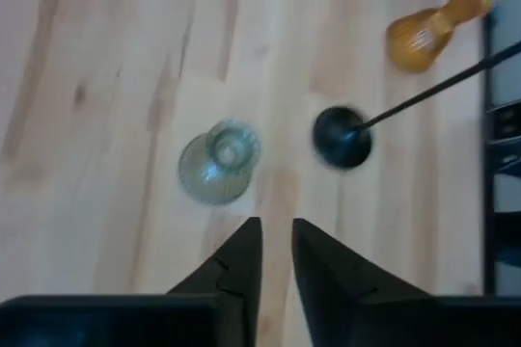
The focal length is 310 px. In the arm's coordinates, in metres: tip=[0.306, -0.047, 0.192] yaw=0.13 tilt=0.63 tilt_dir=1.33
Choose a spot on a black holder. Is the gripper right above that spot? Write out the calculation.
Black holder: at (342, 137)
Spot straight below the gripper: (209, 244)
Offset right in the picture ≈ 0.129 m
Offset up in the picture ≈ 0.106 m
Picture right, in the arm's axes = (cos(yaw), sin(yaw)) = (cos(0.13), sin(0.13)) = (0.992, 0.130)
Picture up, in the arm's axes = (-sin(yaw), cos(yaw)) = (-0.130, 0.992)
Move = offset right × picture right + offset up × picture up = 0.129 × (0.992, 0.130) + 0.106 × (-0.130, 0.992) = (0.114, 0.122) m
New position = tip + move = (0.306, -0.047) + (0.114, 0.122) = (0.420, 0.075) m
Length of the move = √(0.114² + 0.122²) = 0.167 m
Lined up (within 0.02 m)? 0.167 ≥ 0.02, so no
